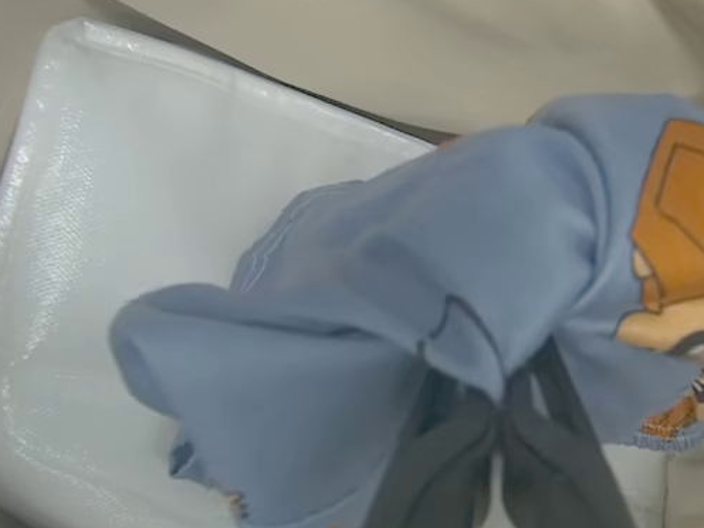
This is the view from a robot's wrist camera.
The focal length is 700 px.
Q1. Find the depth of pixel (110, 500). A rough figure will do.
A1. approx. 25 centimeters

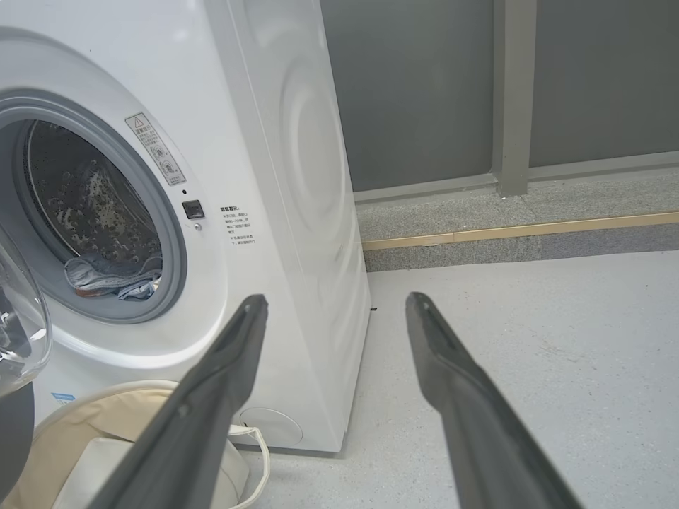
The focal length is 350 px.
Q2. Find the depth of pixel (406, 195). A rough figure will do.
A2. approx. 126 centimeters

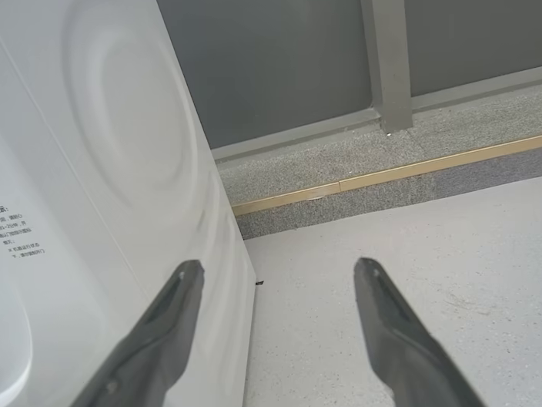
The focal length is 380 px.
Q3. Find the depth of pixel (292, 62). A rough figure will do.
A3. approx. 109 centimeters

